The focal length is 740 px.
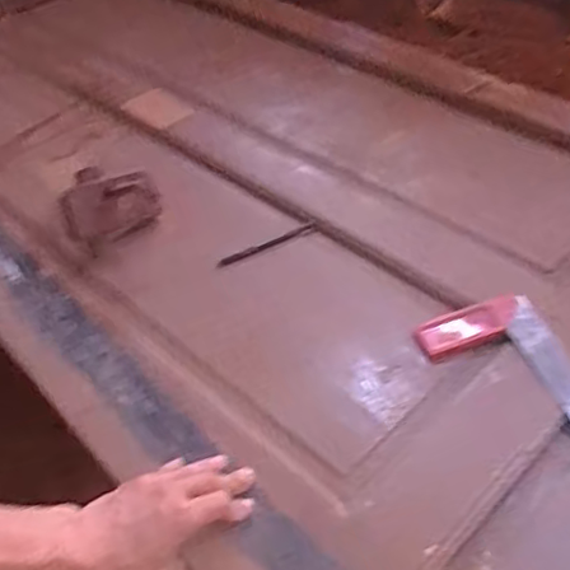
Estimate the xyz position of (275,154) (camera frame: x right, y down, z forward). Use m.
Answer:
(-0.014, -0.186, 1.041)

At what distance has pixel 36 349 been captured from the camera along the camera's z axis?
752 mm

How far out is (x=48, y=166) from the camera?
1.069m

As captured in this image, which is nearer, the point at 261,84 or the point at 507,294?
the point at 507,294

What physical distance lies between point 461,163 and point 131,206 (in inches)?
18.35

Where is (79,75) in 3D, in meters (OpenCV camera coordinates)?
(-0.346, -0.352, 1.216)

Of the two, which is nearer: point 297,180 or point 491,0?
point 297,180

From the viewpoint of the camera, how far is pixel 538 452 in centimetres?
69.4

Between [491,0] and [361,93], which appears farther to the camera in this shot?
[491,0]

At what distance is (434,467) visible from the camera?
0.690 metres

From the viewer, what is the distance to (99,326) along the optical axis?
79.0 cm

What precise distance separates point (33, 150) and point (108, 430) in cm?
55.3

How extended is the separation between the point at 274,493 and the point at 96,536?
173 millimetres

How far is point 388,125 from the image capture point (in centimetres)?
109.8

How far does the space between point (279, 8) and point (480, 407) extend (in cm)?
94.6

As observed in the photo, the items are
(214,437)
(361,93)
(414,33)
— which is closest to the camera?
(214,437)

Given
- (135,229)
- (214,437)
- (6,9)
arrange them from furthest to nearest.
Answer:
(6,9)
(135,229)
(214,437)

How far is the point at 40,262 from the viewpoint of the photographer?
0.881 metres

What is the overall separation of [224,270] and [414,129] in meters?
0.403

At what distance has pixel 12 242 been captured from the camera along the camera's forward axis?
90.8 centimetres

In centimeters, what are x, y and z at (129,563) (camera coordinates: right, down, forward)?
(-11.5, 20.4, 55.4)

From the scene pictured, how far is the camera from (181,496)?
58.3 centimetres

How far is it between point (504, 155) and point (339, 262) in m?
0.337
